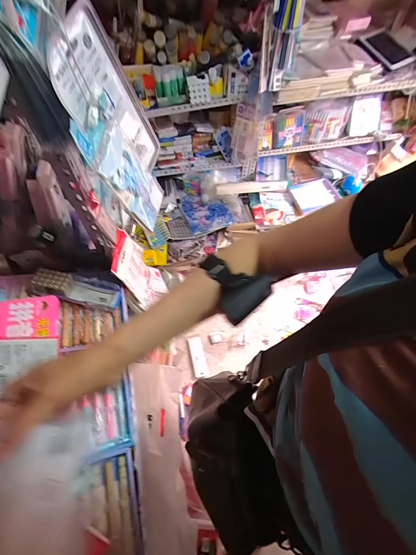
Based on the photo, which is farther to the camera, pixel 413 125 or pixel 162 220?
pixel 413 125

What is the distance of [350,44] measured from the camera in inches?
49.24

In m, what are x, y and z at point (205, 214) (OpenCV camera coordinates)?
(-0.015, -0.314, 1.310)

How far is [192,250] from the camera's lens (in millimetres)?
1229

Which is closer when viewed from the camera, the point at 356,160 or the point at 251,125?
the point at 251,125

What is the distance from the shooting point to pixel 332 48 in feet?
4.092

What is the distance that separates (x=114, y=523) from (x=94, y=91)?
55.5 centimetres

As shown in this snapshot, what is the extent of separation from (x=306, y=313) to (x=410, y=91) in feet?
4.020

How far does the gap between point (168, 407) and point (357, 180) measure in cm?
150.8

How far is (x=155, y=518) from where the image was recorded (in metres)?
0.478

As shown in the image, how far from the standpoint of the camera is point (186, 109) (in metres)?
1.072

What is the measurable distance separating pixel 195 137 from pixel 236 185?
11.74 inches

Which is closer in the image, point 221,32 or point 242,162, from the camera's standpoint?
point 221,32

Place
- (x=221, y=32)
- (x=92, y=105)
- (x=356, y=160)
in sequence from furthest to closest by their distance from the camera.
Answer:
(x=356, y=160) > (x=221, y=32) > (x=92, y=105)

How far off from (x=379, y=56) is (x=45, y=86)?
5.393 feet

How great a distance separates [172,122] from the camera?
1.214m

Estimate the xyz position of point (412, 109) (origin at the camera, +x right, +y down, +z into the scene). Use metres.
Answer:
(1.110, -0.916, 1.427)

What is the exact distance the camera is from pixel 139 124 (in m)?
0.371

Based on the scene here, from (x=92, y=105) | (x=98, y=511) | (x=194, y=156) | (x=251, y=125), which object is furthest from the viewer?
(x=194, y=156)

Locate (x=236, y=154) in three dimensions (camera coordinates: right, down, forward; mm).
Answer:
(141, -610, 1297)

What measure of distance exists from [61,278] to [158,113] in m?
0.874

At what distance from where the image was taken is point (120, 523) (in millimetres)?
374

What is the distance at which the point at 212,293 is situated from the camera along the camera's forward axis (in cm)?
32.1
